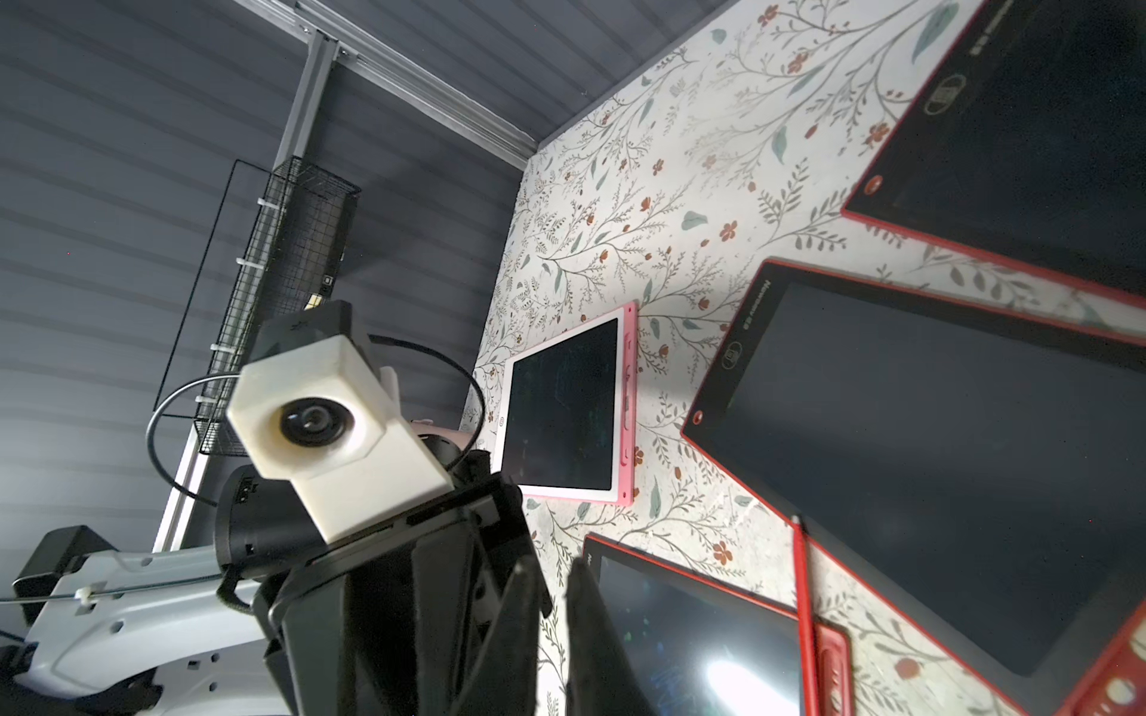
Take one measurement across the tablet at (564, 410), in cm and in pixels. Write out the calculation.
Physical size ≈ 18.3 cm
Opposite edges: (562, 497), (566, 331)
Size in the image = √((566 − 562)² + (497 − 331)²) = 166 px
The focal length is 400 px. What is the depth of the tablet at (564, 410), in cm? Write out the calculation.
Depth = focal length × physical size / size in the image = 400 × 18.3 / 166 = 44.1 cm
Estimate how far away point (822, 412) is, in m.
0.244
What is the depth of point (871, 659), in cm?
20.1
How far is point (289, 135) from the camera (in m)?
0.610
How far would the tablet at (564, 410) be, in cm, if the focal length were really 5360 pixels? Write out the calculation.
Depth = focal length × physical size / size in the image = 5360 × 18.3 / 166 = 590.9 cm
